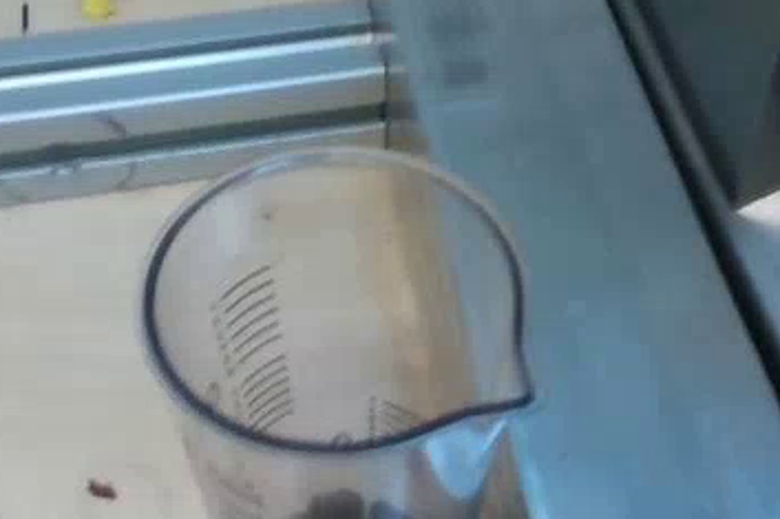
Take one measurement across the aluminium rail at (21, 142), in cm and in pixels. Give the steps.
Actual size ≈ 4.0 cm
Edge pixels: (8, 39), (29, 202)
Size in the image = sqrt((29 - 8)^2 + (202 - 39)^2) = 164 px
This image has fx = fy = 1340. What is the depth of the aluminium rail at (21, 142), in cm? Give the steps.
Distance from the camera = focal length * actual size / size in the image = 1340 * 4.0 / 164 = 32.7 cm
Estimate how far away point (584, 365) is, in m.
0.247
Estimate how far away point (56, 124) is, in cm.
32.0
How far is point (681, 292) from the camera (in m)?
0.257
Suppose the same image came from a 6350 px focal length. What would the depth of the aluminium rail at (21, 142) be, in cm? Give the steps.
Distance from the camera = focal length * actual size / size in the image = 6350 * 4.0 / 164 = 154.9 cm
